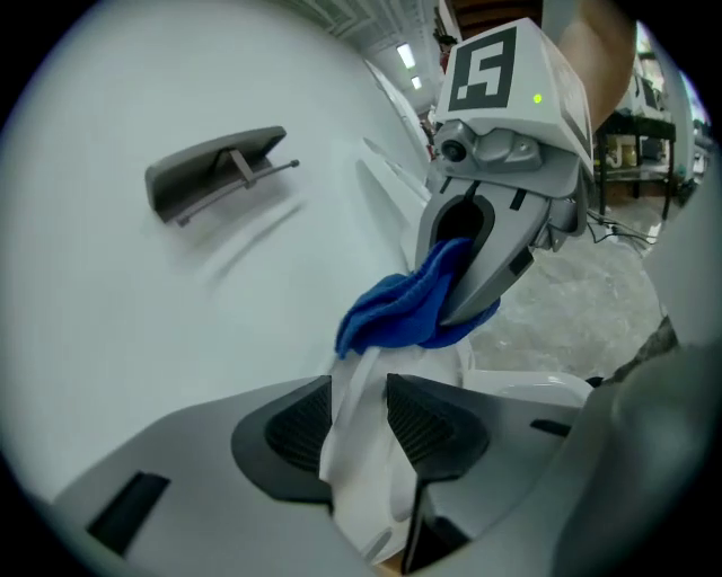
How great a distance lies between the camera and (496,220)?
8.0cm

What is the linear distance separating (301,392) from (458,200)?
0.16 metres

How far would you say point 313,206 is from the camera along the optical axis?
1.465ft

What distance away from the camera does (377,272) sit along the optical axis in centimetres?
66.0

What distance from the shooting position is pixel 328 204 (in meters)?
0.50

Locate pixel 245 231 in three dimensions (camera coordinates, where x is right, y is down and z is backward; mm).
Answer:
(-230, -117, -300)

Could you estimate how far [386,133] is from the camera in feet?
3.46

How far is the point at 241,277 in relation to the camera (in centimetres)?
28.8

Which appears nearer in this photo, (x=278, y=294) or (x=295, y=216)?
(x=278, y=294)

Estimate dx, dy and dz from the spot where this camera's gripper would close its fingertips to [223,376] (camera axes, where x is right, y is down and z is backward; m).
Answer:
(-0.245, 0.101, -0.124)

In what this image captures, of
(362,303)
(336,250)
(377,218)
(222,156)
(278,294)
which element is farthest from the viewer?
(377,218)

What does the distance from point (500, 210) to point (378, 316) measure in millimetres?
98

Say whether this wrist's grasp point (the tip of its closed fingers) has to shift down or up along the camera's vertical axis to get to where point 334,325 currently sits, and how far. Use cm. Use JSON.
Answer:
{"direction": "down", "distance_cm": 4.4}

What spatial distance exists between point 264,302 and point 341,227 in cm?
33.8

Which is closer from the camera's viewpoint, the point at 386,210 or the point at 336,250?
the point at 336,250

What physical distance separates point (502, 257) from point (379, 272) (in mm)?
598

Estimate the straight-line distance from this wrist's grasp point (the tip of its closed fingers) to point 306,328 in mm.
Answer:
307

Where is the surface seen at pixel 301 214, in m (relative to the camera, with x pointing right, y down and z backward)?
(-0.150, -0.196, -0.416)

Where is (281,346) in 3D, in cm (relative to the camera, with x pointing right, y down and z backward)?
(-16.2, 12.1, -33.1)

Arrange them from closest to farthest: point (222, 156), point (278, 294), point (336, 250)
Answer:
1. point (222, 156)
2. point (278, 294)
3. point (336, 250)

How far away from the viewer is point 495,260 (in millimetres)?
81

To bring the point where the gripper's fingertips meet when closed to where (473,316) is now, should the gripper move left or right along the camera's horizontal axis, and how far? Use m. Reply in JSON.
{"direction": "right", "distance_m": 0.072}

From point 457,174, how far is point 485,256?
0.229 feet

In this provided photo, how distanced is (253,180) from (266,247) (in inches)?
5.40

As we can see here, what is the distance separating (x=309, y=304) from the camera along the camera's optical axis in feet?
1.32

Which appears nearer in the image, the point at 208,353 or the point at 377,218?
the point at 208,353

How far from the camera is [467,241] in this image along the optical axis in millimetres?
98
